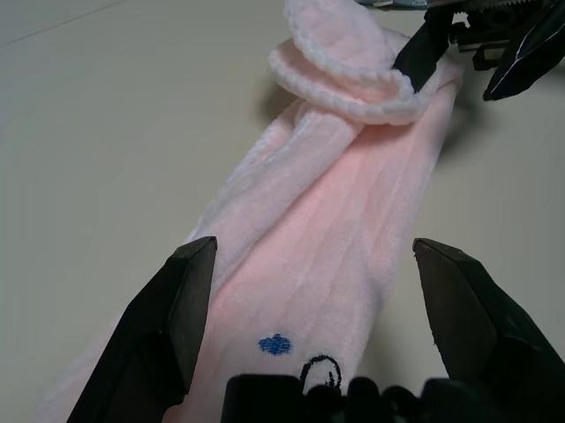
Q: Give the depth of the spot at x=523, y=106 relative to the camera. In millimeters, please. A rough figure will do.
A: 276 millimeters
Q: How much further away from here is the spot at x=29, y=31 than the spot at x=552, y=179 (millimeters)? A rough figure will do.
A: 126 millimeters
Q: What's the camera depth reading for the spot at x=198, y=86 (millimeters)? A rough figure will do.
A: 285 millimeters
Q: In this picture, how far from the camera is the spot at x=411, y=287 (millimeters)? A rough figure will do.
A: 174 millimeters
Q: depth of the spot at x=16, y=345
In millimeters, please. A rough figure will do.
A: 153 millimeters
